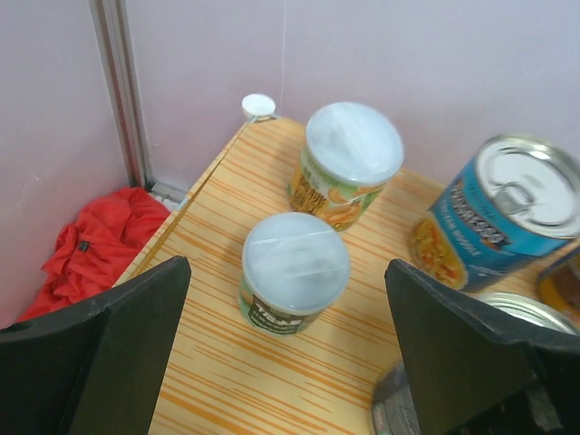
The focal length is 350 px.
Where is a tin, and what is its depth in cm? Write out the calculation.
Location: (508, 210)
Opposite edges: (455, 178), (544, 255)
Size in the image = √((544 − 455)² + (255 − 178)²) = 118 px
Real size ≈ 7.6 cm
Depth = focal length × real size ÷ size in the image = 350 × 7.6 ÷ 118 = 22.5 cm
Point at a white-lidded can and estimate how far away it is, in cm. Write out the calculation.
Location: (294, 257)
Opposite edges: (289, 334), (301, 213)
Size in the image = √((301 − 289)² + (334 − 213)²) = 122 px
Real size ≈ 8.2 cm
Depth = focal length × real size ÷ size in the image = 350 × 8.2 ÷ 122 = 23.5 cm
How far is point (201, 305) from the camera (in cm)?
24.8
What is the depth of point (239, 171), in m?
0.321
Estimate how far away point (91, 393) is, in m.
0.083
